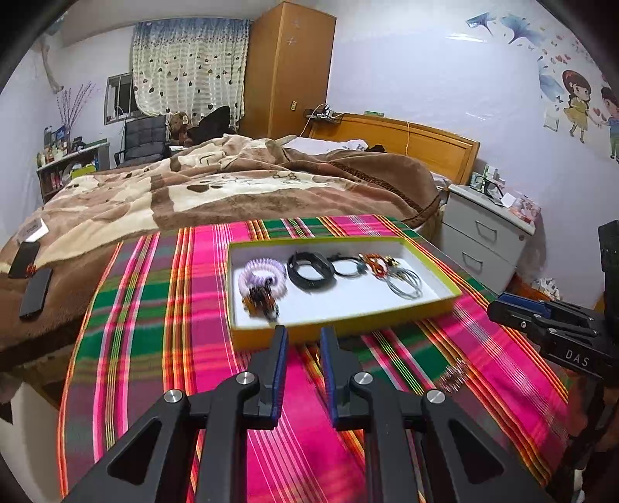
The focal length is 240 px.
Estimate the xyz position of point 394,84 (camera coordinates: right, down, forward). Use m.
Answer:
(0.620, -1.324, 1.220)

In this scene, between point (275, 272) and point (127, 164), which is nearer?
point (275, 272)

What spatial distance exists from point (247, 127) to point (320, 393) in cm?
251.8

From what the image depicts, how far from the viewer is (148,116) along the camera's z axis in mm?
1587

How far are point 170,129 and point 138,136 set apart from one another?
339mm

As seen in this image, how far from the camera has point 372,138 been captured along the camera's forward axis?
4.760 feet

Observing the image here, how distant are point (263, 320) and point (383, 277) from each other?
180 millimetres

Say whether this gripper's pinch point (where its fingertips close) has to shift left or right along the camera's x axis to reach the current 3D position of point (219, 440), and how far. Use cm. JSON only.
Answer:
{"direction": "left", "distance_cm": 2.3}

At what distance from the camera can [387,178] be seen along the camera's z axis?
2.983ft

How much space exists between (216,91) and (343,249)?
261.7 centimetres

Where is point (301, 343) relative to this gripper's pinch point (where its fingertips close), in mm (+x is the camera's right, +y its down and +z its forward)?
(-4, 35, 91)

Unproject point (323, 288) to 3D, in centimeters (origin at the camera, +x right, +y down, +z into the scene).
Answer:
(2.0, 2.2, 29.3)

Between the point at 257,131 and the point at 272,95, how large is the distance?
41.5cm

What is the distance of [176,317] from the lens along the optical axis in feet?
0.738

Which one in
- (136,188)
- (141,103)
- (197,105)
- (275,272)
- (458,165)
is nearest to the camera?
(275,272)

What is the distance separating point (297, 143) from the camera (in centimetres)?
163.4

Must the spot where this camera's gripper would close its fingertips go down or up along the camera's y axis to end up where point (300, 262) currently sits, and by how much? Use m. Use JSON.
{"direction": "up", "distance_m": 0.047}

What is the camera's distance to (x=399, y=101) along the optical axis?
4.085 ft

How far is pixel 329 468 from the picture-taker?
12.6 centimetres

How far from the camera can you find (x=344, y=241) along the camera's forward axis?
351 mm

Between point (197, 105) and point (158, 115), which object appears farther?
point (197, 105)

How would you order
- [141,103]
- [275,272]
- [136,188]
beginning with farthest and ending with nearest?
[141,103] → [136,188] → [275,272]

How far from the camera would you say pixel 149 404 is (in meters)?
0.141

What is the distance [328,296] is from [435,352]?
14.2cm

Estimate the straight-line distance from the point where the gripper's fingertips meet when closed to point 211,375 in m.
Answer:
0.110

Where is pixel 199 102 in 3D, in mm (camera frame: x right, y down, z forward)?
(-1127, -1773, 1851)

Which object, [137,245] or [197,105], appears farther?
[197,105]
